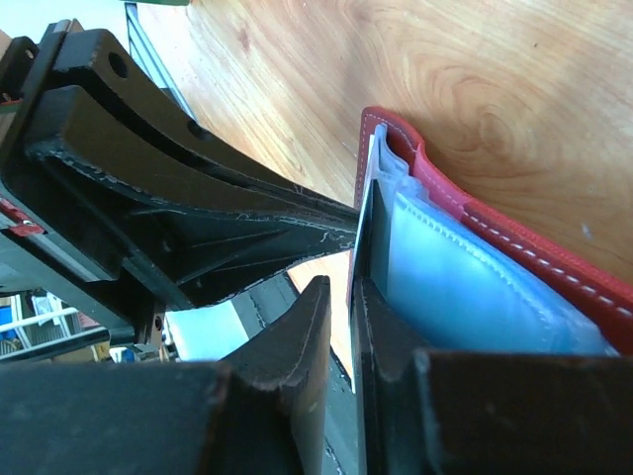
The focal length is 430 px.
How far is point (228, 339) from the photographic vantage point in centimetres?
45.5

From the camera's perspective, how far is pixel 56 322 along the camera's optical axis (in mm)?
3893

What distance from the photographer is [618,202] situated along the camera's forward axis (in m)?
0.098

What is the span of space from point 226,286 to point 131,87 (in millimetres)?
86

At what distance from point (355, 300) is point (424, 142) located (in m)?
0.066

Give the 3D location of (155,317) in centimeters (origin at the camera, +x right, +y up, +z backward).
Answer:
(-6.3, -3.1, -17.0)

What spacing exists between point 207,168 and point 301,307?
67 mm

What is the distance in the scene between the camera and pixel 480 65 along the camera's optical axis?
0.124m

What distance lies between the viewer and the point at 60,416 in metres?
0.033

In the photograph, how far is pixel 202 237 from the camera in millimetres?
163

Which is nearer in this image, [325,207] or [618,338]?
[618,338]

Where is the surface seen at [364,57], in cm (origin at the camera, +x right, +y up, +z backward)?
(2.0, 7.3, -17.1)

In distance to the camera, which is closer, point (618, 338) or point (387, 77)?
point (618, 338)

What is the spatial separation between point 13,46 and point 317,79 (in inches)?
4.78

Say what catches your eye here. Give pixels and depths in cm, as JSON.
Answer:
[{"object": "blue pocket", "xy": [479, 287], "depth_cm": 9.5}]

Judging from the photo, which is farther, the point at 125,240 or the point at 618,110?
the point at 125,240

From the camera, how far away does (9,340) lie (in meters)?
3.775

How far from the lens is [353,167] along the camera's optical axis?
0.642 ft
